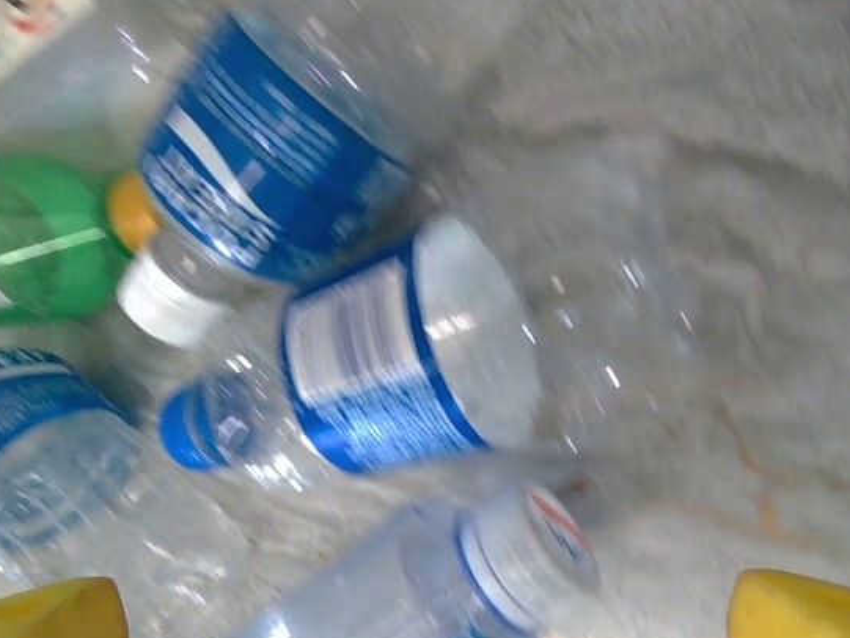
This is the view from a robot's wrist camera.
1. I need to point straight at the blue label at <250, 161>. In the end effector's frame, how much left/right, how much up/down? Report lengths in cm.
Left by 4.1 cm, up by 5.5 cm
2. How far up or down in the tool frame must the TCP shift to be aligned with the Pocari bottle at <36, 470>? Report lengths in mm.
Down by 46 mm
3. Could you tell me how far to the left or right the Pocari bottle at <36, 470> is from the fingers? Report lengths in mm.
Left by 131 mm
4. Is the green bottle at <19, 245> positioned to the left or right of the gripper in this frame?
Left
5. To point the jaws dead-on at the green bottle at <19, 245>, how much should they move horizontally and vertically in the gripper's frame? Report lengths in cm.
Left by 13.7 cm, up by 2.3 cm
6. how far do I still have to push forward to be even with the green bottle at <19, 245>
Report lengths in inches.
Approximately 5.3 in
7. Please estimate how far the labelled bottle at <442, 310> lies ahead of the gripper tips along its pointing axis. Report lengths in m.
Approximately 0.049 m
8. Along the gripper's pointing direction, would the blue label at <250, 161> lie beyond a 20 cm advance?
No
